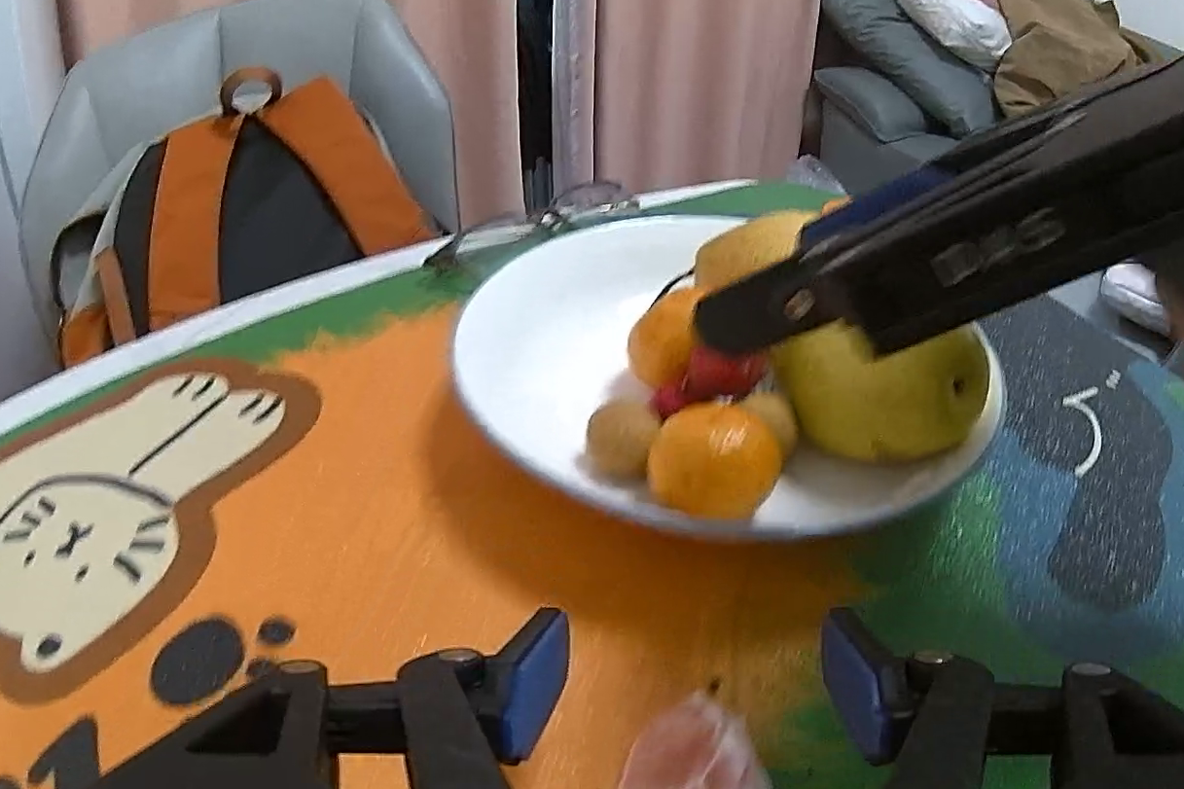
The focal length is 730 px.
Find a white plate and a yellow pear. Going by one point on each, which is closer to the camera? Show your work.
White plate: at (546, 331), depth ≈ 28.1 cm
Yellow pear: at (902, 406), depth ≈ 21.9 cm
Depths: 21.9 < 28.1
Closer to the camera: yellow pear
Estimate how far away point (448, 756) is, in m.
0.075
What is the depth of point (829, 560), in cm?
23.1
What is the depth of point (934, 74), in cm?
170.2
